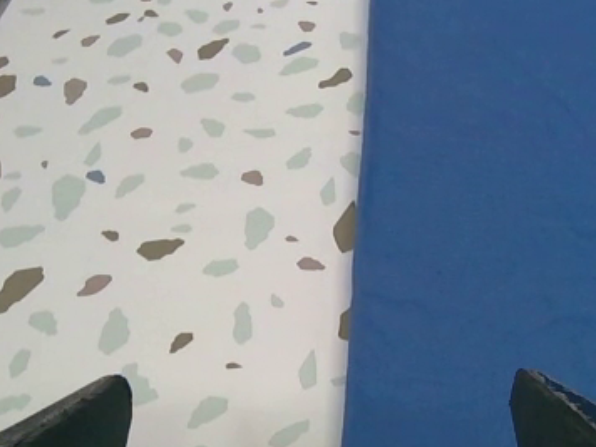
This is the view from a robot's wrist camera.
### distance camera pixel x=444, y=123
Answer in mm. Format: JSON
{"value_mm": 296}

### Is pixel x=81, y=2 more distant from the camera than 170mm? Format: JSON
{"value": true}

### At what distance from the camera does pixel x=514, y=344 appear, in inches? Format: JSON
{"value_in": 8.7}

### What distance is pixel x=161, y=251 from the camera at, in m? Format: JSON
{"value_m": 0.275}

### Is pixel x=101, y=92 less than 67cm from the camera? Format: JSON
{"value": true}

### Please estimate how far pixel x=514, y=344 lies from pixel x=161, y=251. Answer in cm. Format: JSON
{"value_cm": 14.6}

